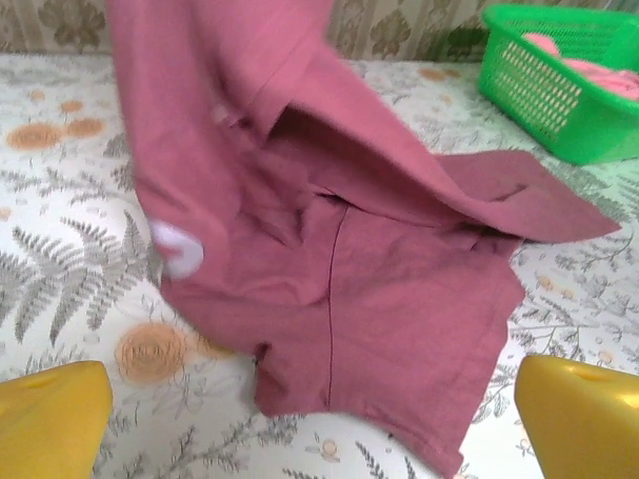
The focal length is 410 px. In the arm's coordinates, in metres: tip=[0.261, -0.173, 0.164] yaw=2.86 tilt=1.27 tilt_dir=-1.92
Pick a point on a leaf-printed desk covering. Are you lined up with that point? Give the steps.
Leaf-printed desk covering: pixel (62, 265)
Going straight down, the gripper lands: below the image
Error right in the image ≈ -0.140 m
Error up in the image ≈ 0.135 m
Image right, in the arm's axes = (cos(yaw), sin(yaw)) = (cos(2.86), sin(2.86)) = (-0.961, 0.278)
Image up, in the arm's axes = (-sin(yaw), cos(yaw)) = (-0.278, -0.961)
Move = error right × image right + error up × image up = -0.140 × (-0.961, 0.278) + 0.135 × (-0.278, -0.961) = (0.097, -0.169) m
Target = tip + move = (0.261, -0.173) + (0.097, -0.169) = (0.358, -0.342) m
Distance to move = √(0.097² + (-0.169)²) = 0.195 m
Lined up (within 0.02 m)? 0.195 ≥ 0.02, so no
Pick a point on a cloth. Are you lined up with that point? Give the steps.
Cloth: pixel (324, 244)
Going straight down, the gripper lands: below the image
Error right in the image ≈ 0.038 m
Error up in the image ≈ 0.172 m
Image right, in the arm's axes = (cos(yaw), sin(yaw)) = (cos(2.86), sin(2.86)) = (-0.961, 0.278)
Image up, in the arm's axes = (-sin(yaw), cos(yaw)) = (-0.278, -0.961)
Move = error right × image right + error up × image up = 0.038 × (-0.961, 0.278) + 0.172 × (-0.278, -0.961) = (-0.084, -0.155) m
Target = tip + move = (0.261, -0.173) + (-0.084, -0.155) = (0.177, -0.328) m
Distance to move = √((-0.084)² + (-0.155)²) = 0.176 m
Lined up (within 0.02 m)? 0.176 ≥ 0.02, so no
